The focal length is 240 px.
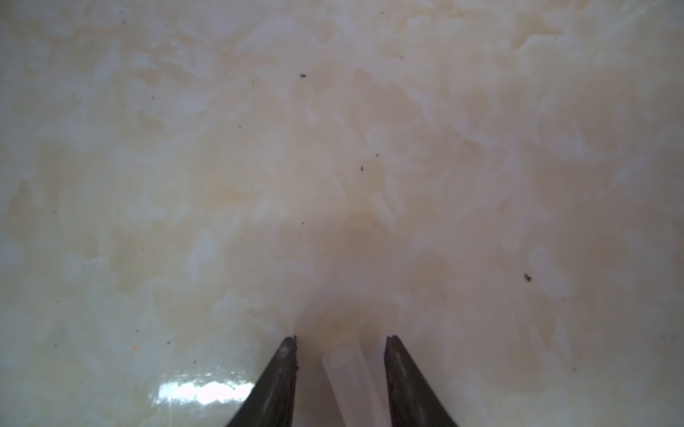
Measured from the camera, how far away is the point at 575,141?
0.114 metres

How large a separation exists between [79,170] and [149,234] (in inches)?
1.46

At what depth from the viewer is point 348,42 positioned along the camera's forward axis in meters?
0.108

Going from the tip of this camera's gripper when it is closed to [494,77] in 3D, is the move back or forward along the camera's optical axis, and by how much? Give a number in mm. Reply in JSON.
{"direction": "forward", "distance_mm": 18}

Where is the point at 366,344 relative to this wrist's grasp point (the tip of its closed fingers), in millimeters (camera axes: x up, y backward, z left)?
(-1, -7, -12)

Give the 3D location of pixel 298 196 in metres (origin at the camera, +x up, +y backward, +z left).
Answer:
(0.007, -0.103, 0.018)

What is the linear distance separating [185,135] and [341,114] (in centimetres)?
6.7

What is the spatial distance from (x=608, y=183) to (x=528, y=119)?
48 mm

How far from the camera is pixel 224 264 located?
0.325ft

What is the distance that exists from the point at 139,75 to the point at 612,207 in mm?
220

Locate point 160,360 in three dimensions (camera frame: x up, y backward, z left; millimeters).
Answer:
(-55, -95, 71)

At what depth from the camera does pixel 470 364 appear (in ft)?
0.340

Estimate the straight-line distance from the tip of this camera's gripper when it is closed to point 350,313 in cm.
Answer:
1.4

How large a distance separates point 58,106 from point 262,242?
9.8cm

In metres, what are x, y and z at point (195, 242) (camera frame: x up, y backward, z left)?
(-0.011, -0.099, 0.060)

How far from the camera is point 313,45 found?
0.107 meters

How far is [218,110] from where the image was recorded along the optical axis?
0.336ft

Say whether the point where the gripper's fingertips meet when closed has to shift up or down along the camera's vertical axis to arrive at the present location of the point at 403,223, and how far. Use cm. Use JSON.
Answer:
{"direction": "up", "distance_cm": 4.7}

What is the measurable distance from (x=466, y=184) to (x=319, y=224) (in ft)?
0.224

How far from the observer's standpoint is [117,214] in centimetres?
9.7

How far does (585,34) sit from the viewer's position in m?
0.117

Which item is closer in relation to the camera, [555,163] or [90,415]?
[90,415]

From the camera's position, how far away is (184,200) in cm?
9.9
